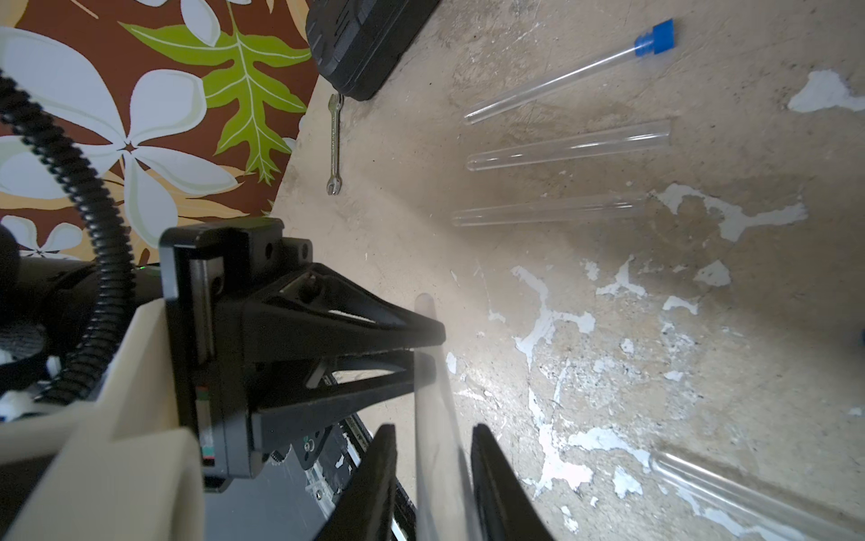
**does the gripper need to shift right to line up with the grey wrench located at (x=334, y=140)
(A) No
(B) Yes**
(A) No

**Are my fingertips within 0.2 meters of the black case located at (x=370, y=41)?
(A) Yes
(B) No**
(B) No

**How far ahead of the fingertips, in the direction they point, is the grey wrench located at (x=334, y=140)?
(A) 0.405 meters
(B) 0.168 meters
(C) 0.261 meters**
(A) 0.405 meters

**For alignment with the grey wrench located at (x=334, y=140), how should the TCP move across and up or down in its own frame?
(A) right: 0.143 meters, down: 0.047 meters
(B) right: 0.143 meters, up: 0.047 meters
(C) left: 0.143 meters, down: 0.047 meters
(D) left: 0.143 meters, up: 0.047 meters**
(D) left: 0.143 meters, up: 0.047 meters

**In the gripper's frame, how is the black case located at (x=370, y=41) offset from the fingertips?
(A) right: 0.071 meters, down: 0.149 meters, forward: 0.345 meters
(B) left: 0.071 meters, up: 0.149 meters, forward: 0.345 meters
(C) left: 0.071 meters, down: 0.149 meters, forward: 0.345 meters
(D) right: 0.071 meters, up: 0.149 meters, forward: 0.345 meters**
(B) left: 0.071 meters, up: 0.149 meters, forward: 0.345 meters

